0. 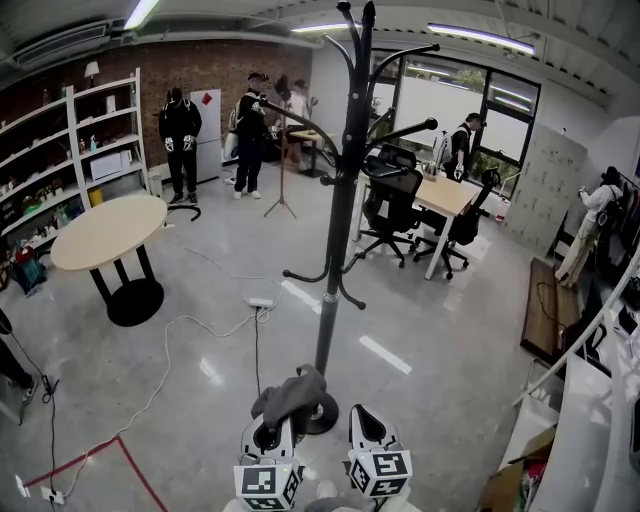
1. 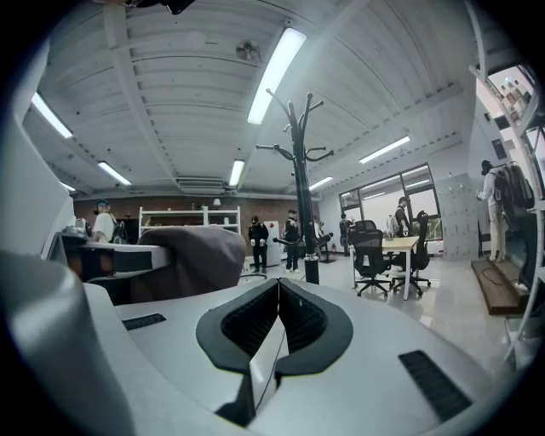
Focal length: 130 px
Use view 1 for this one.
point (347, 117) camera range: 1.30 m
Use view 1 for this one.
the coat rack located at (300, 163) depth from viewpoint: 0.39 m
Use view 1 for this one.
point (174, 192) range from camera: 2.60 m
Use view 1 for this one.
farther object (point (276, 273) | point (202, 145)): point (276, 273)
